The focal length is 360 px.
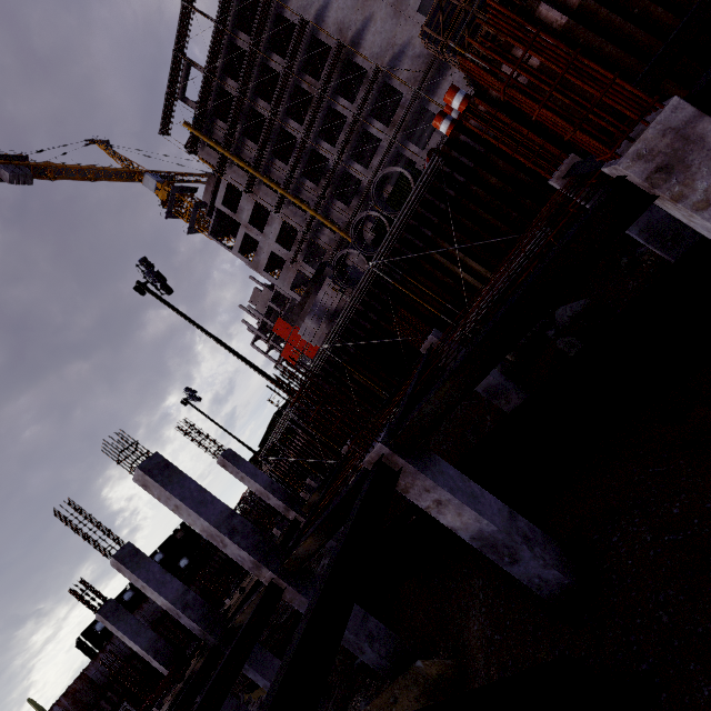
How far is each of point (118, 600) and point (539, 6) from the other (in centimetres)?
5034

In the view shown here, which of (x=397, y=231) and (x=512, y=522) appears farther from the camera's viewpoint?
(x=397, y=231)

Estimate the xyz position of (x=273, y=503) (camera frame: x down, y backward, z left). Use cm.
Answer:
(638, -1530, 352)

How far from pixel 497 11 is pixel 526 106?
856 millimetres

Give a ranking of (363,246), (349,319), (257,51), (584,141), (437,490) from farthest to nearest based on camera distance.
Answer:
(257,51) → (349,319) → (363,246) → (437,490) → (584,141)

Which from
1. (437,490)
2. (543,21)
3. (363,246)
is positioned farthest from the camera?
(363,246)

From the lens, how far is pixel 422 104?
104ft

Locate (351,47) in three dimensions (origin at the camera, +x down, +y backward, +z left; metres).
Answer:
(-26.25, -30.27, 0.33)

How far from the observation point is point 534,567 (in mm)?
5504

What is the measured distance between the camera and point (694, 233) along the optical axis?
23.4 feet

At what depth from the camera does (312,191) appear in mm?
37969

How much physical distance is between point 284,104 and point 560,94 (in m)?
40.4

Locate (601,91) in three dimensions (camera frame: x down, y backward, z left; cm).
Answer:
(-264, -356, -246)

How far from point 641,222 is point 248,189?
39.7 m

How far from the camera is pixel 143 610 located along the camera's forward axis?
1228 inches

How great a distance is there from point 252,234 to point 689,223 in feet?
144

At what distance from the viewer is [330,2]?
31000mm

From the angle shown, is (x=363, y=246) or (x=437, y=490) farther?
(x=363, y=246)

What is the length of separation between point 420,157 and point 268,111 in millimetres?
16856

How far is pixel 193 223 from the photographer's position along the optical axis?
57.3m

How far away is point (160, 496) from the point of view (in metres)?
8.57

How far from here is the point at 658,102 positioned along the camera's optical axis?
10.3 feet

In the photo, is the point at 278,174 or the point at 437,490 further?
the point at 278,174
